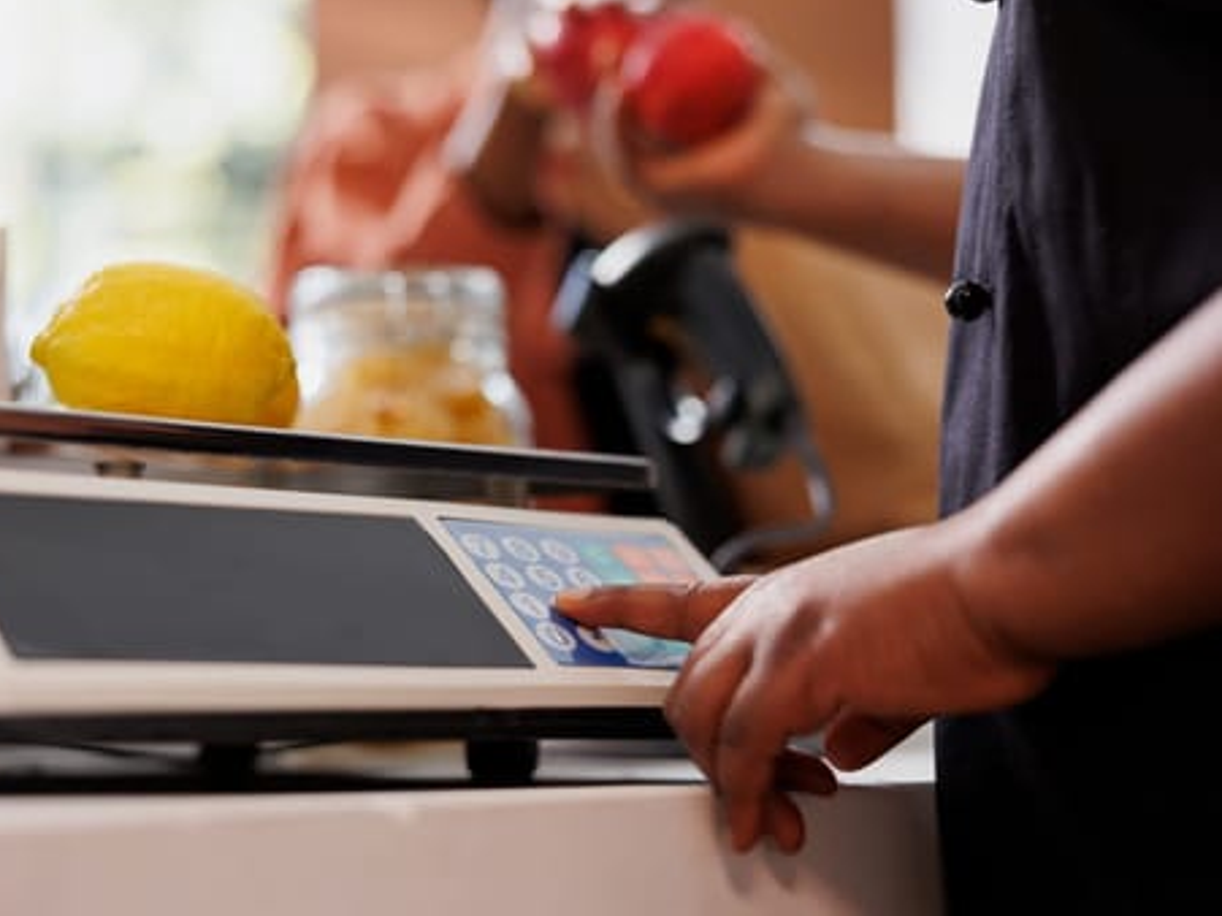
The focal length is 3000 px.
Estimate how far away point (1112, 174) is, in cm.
90.4
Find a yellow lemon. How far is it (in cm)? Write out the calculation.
Position in the image: (169, 348)
Endpoints: (44, 329), (296, 369)
Span in the image = sqrt((296 - 44)**2 + (369 - 329)**2) = 255 px
Actual span ~ 8.4 cm
Distance = focal length * actual span / span in the image = 3000 * 8.4 / 255 = 98.8 cm
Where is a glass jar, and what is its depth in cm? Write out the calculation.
Position in the image: (407, 356)
Endpoints: (291, 323), (524, 397)
Span in the image = sqrt((524 - 291)**2 + (397 - 323)**2) = 244 px
Actual span ~ 11.1 cm
Distance = focal length * actual span / span in the image = 3000 * 11.1 / 244 = 136.5 cm
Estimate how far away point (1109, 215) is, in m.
0.902
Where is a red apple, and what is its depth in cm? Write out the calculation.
Position in the image: (686, 79)
Endpoints: (629, 123), (743, 36)
Span in the image = sqrt((743 - 629)**2 + (123 - 36)**2) = 143 px
Actual span ~ 7.7 cm
Distance = focal length * actual span / span in the image = 3000 * 7.7 / 143 = 161.5 cm
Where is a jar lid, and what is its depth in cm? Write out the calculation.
Position in the image: (399, 288)
Endpoints: (291, 291), (502, 288)
Span in the image = sqrt((502 - 291)**2 + (291 - 288)**2) = 211 px
Actual span ~ 9.8 cm
Distance = focal length * actual span / span in the image = 3000 * 9.8 / 211 = 139.3 cm
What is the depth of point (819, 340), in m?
2.037
